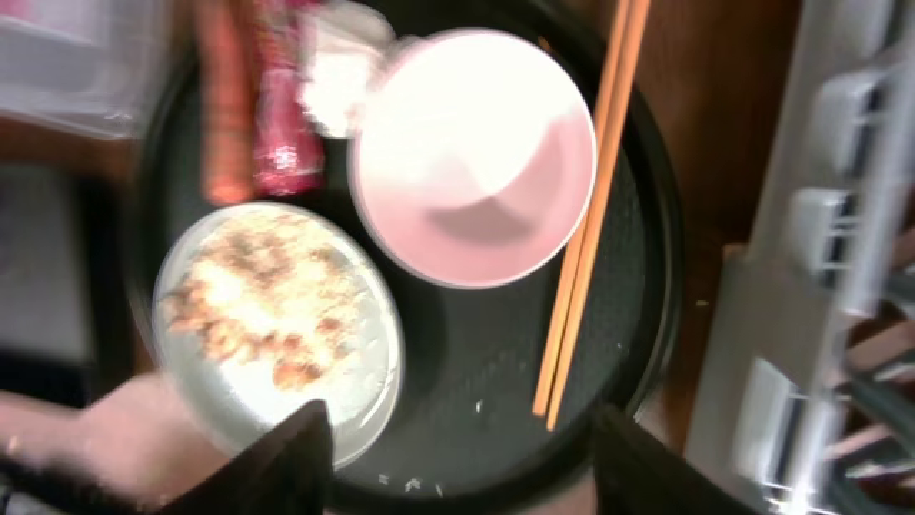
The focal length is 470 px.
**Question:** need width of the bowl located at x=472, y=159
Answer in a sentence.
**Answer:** That'd be about 119 mm.

